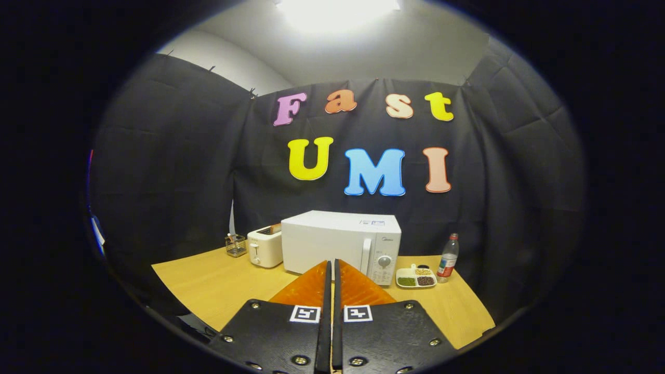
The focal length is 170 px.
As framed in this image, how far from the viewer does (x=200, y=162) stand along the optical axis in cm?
85.2

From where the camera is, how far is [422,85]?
883 millimetres

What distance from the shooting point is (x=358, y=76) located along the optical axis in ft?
6.79

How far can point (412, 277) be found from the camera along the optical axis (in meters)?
0.52

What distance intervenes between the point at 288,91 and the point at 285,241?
1339 mm

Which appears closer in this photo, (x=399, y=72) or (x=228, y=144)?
(x=228, y=144)

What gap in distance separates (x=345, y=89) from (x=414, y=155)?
2.430ft

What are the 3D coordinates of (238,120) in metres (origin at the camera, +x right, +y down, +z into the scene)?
(-0.826, -0.700, 1.112)

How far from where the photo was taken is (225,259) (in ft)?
2.03

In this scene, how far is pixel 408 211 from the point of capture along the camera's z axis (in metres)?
0.87

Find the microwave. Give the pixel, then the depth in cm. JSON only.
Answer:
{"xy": [332, 241], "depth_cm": 51.1}

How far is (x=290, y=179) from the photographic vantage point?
106.4 cm

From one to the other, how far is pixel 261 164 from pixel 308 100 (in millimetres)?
655

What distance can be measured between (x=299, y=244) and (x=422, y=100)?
3.949ft

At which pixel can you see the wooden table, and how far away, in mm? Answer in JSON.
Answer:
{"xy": [218, 285], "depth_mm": 394}

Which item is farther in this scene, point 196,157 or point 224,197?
point 224,197

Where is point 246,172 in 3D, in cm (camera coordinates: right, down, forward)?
(-68.5, -18.1, 114.0)

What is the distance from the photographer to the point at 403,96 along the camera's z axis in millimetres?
913
